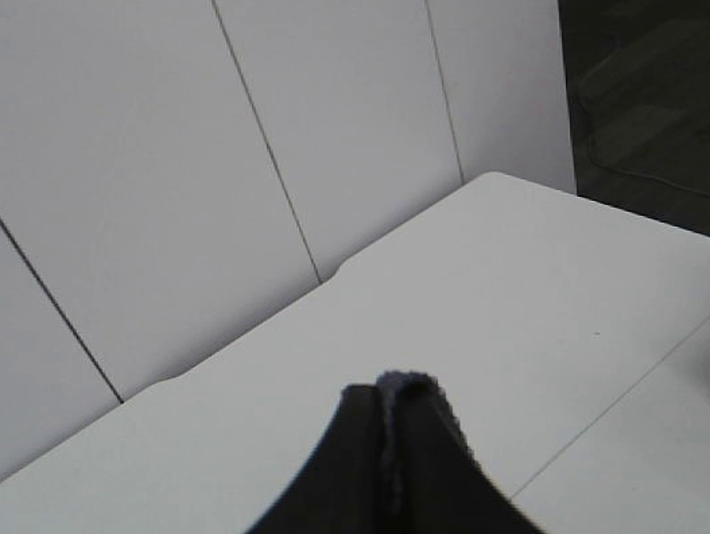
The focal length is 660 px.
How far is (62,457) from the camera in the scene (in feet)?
3.48

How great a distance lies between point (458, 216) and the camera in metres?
1.28

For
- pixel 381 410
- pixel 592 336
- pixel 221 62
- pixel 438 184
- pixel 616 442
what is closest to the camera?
pixel 381 410

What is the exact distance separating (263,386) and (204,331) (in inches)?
7.49

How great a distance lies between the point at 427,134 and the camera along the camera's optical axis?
133.3cm

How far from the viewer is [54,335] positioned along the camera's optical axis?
1.04m

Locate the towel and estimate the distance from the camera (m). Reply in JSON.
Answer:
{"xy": [418, 386], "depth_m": 0.115}

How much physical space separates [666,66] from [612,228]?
2.45 metres

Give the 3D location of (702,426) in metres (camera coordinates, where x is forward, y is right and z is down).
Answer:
(0.764, 0.402, 0.185)

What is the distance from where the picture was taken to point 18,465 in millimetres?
1074

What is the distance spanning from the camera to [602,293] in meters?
0.99

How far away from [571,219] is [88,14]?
2.720 ft

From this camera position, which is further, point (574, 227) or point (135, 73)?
point (574, 227)

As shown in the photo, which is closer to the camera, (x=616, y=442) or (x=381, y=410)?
(x=381, y=410)

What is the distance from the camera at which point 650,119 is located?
109.59 inches

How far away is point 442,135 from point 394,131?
13.3 cm

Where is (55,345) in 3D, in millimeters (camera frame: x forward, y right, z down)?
(1045, -456, 120)

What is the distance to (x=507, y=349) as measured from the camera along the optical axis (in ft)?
3.14
